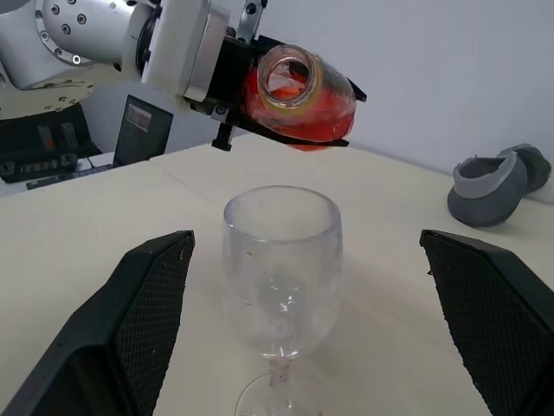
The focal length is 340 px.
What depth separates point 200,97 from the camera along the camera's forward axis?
0.620 feet

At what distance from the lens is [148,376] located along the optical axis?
69 mm

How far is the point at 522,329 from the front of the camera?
0.062 meters

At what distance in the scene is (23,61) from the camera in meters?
0.218

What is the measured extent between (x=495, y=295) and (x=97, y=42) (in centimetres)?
23.7

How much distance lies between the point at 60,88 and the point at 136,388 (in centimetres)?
24.5

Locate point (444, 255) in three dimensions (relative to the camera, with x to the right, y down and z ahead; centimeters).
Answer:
(4.5, 1.3, 9.0)

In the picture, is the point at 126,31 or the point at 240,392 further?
the point at 240,392

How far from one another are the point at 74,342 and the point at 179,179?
623mm

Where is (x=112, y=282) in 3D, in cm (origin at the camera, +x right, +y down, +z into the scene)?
(-3.2, 1.5, 6.7)

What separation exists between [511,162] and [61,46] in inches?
20.50

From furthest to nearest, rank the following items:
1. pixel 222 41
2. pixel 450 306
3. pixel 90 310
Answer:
pixel 222 41, pixel 450 306, pixel 90 310

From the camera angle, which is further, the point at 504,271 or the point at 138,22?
the point at 138,22

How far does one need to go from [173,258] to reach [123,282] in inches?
0.74

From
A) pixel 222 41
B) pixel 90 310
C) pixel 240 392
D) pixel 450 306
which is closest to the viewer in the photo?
pixel 90 310

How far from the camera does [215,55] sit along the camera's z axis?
180mm

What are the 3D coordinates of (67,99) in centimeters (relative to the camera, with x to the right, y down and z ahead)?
(-15.6, -8.2, 25.7)

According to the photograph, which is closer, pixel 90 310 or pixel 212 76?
pixel 90 310

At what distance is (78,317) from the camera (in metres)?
0.060

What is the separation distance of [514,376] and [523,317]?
0.040 feet

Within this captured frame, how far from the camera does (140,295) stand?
65 mm

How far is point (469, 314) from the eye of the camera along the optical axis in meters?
0.079

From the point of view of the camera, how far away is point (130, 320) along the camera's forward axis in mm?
62
